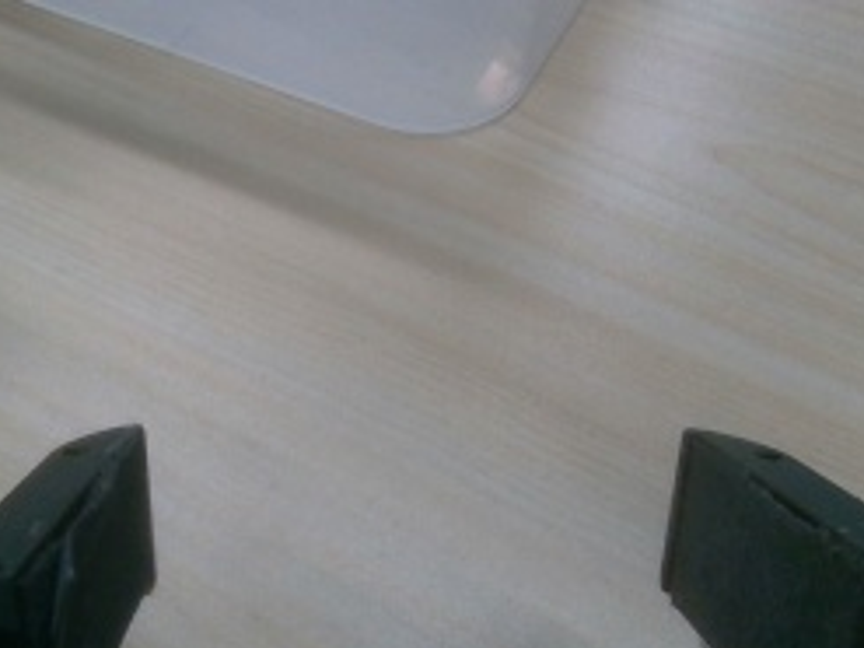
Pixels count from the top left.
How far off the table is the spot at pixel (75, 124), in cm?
Its height is 0.0cm.
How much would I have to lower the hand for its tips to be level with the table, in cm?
The tips are 3.1cm up.
